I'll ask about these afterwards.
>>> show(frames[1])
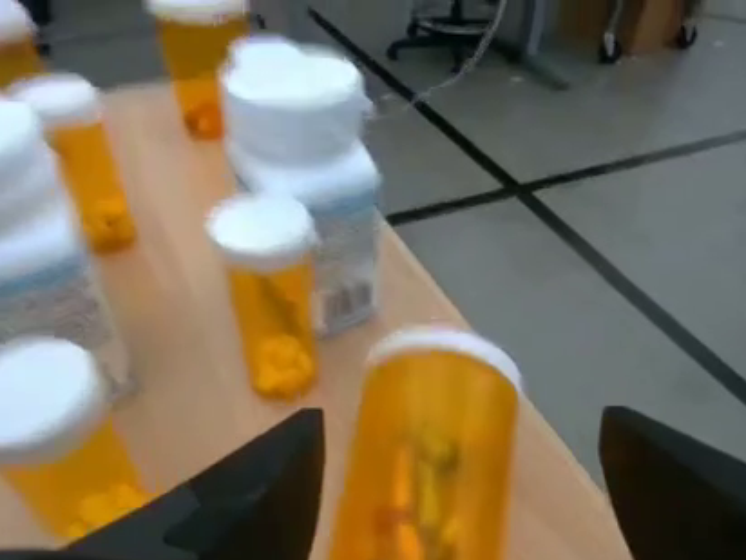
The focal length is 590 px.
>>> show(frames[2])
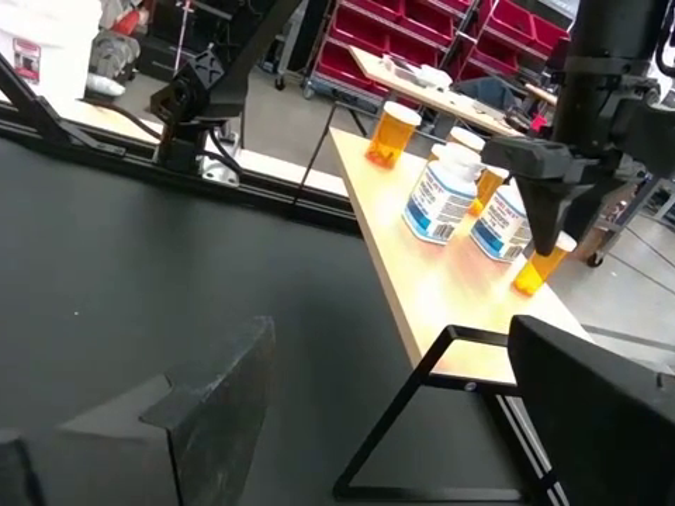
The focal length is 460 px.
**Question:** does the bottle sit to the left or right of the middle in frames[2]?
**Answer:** Right

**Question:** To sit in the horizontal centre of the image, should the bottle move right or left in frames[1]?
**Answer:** Right

